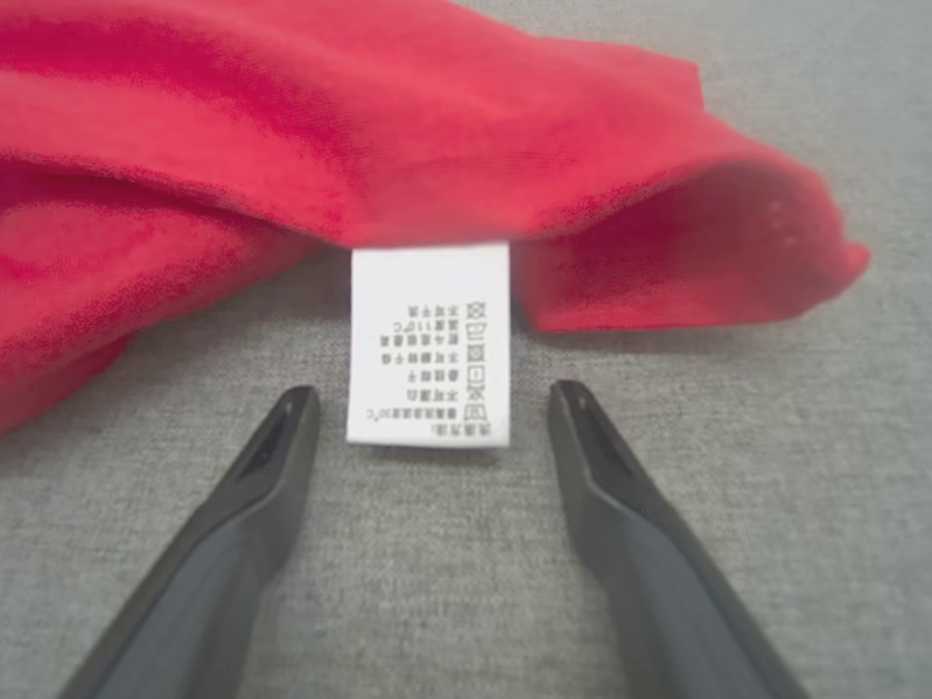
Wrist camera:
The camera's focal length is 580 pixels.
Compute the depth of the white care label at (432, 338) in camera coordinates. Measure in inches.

3.5 in

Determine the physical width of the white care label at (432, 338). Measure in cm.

2.5 cm

